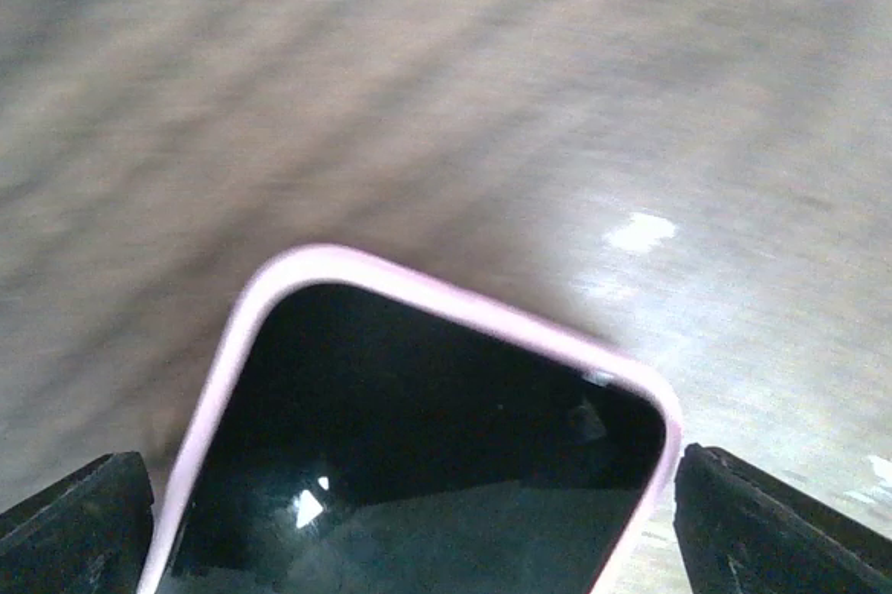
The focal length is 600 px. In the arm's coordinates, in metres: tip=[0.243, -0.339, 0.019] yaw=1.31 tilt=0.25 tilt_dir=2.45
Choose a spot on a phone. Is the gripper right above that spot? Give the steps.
Phone: at (411, 452)
Where the gripper would land: (411, 479)
Error right in the picture: about 0.000 m
Error up in the picture: about 0.004 m
Picture right, in the arm's axes = (cos(yaw), sin(yaw)) = (cos(1.31), sin(1.31)) = (0.258, 0.966)
Picture up, in the arm's axes = (-sin(yaw), cos(yaw)) = (-0.966, 0.258)
Move = error right * picture right + error up * picture up = 0.000 * (0.258, 0.966) + 0.004 * (-0.966, 0.258) = (-0.004, 0.001) m
New position = tip + move = (0.243, -0.339) + (-0.004, 0.001) = (0.239, -0.338) m
Length of the move = sqrt((-0.004)^2 + 0.001^2) = 0.004 m
Lined up (within 0.02 m)? 0.004 < 0.02, so yes
